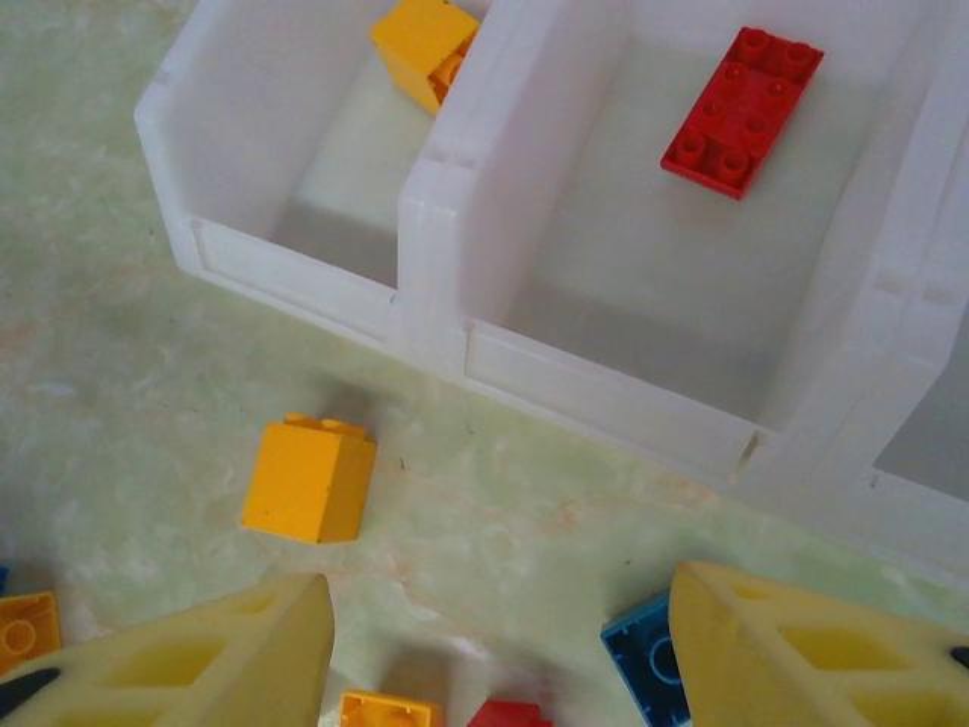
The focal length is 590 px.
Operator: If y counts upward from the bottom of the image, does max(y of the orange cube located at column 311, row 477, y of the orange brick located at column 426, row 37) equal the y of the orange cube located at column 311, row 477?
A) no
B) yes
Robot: A) no
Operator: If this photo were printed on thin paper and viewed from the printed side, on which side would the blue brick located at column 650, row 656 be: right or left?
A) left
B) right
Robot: B) right
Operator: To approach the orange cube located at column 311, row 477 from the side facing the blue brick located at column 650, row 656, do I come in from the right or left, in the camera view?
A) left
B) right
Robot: B) right
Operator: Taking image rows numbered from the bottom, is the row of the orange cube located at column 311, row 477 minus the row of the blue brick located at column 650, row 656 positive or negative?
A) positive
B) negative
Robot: A) positive
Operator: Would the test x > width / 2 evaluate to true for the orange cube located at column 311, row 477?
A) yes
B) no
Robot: B) no
